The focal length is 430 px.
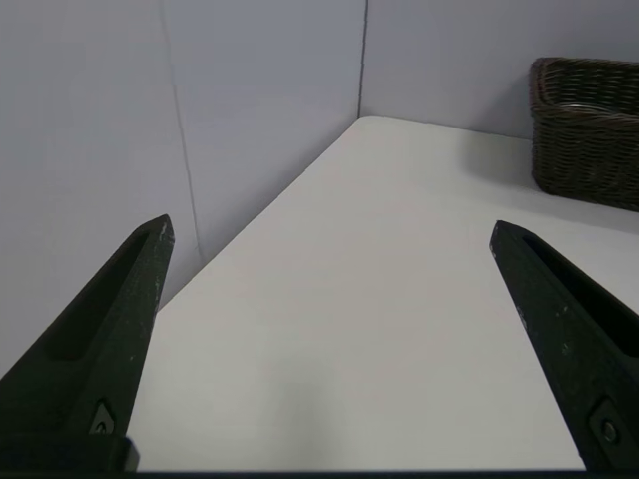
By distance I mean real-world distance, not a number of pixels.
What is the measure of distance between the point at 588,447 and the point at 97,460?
0.084m

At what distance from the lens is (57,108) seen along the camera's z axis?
0.220 meters

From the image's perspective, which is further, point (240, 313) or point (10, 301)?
point (240, 313)

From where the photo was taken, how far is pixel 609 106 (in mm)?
534

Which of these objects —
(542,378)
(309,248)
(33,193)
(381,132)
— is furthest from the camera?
(381,132)

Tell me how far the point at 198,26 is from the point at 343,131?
361 millimetres

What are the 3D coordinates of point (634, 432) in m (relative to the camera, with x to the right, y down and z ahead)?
(0.051, 0.031, 0.071)

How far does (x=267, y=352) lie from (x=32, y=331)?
142mm

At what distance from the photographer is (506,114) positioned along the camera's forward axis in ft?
1.976

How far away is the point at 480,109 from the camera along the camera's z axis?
0.612m

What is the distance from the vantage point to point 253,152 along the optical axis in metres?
0.424

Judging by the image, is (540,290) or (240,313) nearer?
(540,290)

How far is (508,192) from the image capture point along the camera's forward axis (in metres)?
0.478

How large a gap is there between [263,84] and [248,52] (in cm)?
4.0

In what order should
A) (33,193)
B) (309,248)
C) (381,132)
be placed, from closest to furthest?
(33,193) → (309,248) → (381,132)

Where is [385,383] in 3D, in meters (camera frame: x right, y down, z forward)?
(0.041, 0.090, 0.271)

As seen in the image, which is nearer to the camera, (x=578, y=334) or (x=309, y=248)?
(x=578, y=334)

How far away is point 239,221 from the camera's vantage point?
0.434 meters

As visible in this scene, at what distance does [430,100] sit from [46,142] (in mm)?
536

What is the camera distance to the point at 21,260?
0.728ft

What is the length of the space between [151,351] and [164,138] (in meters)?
0.149

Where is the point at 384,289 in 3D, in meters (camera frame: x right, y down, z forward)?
(0.051, 0.040, 0.343)

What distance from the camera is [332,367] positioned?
27.9 cm
